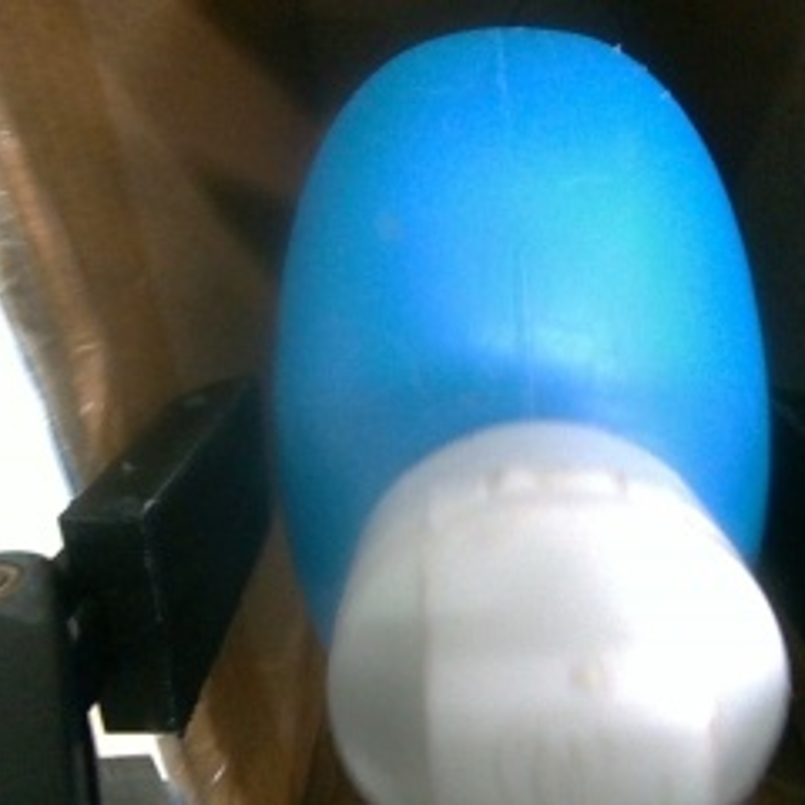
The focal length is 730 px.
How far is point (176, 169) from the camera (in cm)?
10.9
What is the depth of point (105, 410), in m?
0.080
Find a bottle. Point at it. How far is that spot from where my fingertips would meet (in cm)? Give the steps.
Where the fingertips would meet: pixel (488, 451), depth ≈ 11.4 cm
Bottle: pixel (521, 373), depth ≈ 5.8 cm
Ahead = object depth - fingertip depth = 5.8 - 11.4 = -5.6 cm
Right of the fingertips ≈ -0.2 cm
Down from the fingertips ≈ -1.0 cm
Straight-line distance = √(ahead² + right² + down²) = √((-5.6)² + (-0.2)² + (-1.0)²) = 5.7 cm
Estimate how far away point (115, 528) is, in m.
0.064
